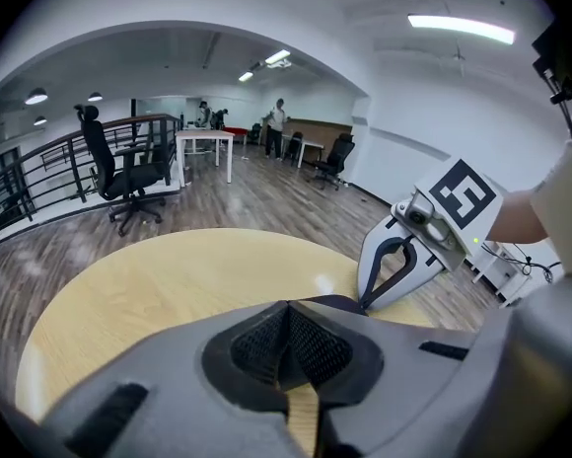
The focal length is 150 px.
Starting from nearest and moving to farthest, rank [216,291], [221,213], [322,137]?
1. [216,291]
2. [221,213]
3. [322,137]

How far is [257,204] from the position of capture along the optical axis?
6.107 feet

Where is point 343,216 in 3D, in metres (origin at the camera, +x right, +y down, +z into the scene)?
(0.850, -0.182, 2.104)

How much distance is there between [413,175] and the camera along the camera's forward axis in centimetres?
233.0

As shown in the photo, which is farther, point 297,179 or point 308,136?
point 308,136

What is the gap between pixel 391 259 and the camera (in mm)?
1503

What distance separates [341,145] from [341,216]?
65.18 inches

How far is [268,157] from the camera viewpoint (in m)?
4.353

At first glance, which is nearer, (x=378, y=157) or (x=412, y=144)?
(x=412, y=144)

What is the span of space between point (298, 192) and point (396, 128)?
2458 mm

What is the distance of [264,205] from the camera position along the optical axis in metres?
1.885

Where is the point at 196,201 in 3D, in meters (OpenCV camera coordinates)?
(-1.082, -0.328, 1.636)

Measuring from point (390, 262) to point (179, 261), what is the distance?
1.854 meters

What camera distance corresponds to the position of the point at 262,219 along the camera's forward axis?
161.8cm

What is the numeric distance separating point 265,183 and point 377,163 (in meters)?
2.516

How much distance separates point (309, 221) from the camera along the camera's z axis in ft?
5.864

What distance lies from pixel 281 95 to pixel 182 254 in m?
6.726

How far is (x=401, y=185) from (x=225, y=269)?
11.791ft

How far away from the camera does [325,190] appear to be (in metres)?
2.855

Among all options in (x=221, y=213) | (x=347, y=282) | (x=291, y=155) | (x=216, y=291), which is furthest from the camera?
(x=291, y=155)

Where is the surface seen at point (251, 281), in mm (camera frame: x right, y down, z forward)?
(-45, 70, 188)

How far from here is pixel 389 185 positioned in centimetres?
280.4

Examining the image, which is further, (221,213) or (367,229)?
(367,229)
